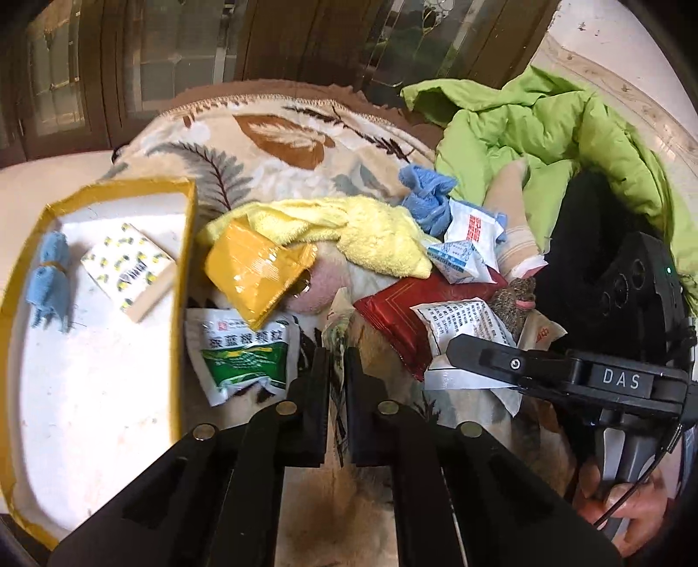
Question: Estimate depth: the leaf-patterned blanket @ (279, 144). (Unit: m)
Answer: Its depth is about 0.294 meters.

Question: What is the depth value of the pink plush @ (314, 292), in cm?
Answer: Roughly 18.5 centimeters.

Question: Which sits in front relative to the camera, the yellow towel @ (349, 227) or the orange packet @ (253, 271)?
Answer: The orange packet, by the look of it.

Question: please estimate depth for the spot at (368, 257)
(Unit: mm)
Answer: It's about 220 millimeters away.

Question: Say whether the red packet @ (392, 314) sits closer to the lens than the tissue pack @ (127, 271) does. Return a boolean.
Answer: False

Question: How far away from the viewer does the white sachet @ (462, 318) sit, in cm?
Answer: It's 14.9 centimeters away.

